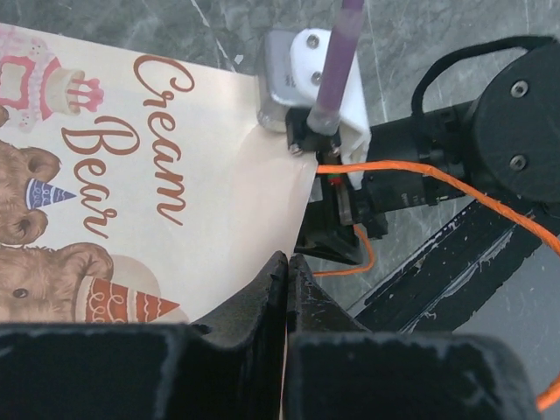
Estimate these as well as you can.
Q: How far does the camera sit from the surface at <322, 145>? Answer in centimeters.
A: Maybe 16.9 centimeters.
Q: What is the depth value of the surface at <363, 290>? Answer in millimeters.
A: Maybe 384 millimeters.
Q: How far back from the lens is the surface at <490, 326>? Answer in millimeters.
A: Roughly 446 millimeters from the viewpoint.
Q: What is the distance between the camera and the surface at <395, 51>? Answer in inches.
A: Approximately 14.8 inches.
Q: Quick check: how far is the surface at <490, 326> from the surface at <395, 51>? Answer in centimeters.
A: Best guess: 34.4 centimeters.
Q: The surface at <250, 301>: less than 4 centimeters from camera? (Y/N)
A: N.
